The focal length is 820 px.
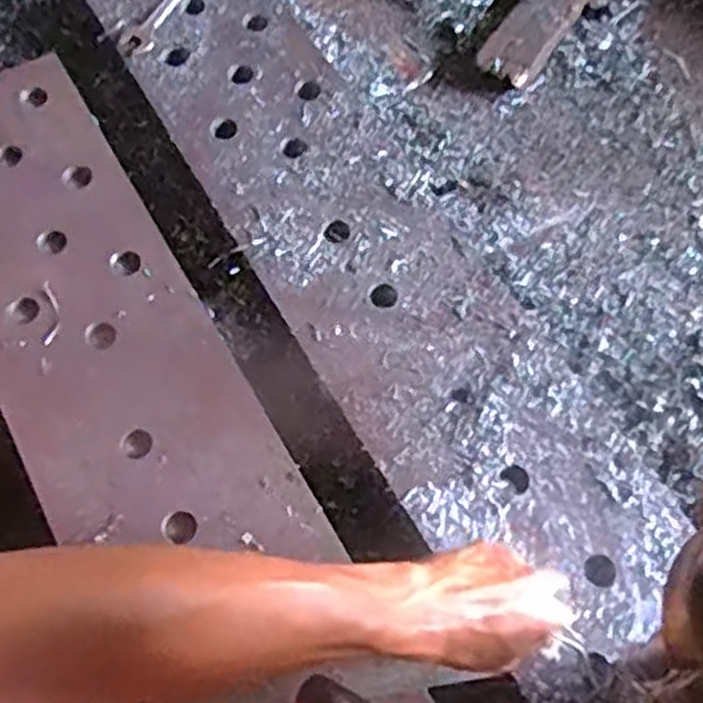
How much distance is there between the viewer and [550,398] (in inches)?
28.59

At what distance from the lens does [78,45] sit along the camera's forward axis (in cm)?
90.7

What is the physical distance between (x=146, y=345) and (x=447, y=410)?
0.882 ft

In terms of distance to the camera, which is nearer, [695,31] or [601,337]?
[601,337]

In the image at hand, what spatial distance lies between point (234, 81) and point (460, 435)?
0.432 meters

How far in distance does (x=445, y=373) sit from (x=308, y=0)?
1.778 feet

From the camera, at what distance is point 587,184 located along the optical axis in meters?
0.941

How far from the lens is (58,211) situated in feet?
2.495

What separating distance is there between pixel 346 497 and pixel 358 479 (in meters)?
0.019

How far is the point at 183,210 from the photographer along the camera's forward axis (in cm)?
84.1

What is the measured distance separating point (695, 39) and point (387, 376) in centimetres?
64.9

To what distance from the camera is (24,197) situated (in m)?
0.762

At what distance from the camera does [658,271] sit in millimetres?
897

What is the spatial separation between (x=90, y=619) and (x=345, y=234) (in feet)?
1.692

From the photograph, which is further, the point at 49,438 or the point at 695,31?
the point at 695,31

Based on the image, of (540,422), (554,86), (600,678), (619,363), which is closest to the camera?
(600,678)

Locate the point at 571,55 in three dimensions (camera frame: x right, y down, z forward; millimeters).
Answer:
(265, -358, 1004)

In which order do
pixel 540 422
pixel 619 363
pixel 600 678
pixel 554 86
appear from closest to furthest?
pixel 600 678
pixel 540 422
pixel 619 363
pixel 554 86

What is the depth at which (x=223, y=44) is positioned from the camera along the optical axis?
85.8 cm

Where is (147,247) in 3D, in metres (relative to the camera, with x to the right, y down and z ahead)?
(-0.188, -0.096, 0.746)

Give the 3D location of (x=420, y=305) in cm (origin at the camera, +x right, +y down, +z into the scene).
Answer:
(6.3, -4.3, 75.5)

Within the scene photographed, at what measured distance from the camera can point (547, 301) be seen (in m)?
0.855

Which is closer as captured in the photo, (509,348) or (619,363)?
(509,348)
